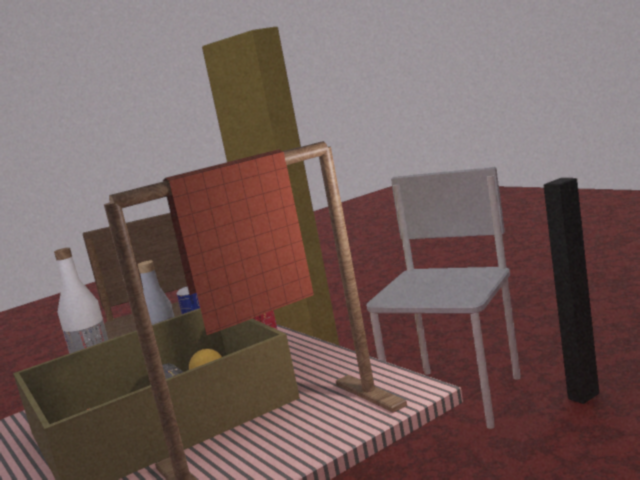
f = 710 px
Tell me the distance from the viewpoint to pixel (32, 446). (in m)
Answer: 1.24 m.
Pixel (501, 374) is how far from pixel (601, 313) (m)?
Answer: 0.72 m.
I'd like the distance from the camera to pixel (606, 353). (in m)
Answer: 2.87 m.
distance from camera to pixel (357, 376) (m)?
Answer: 1.27 m.
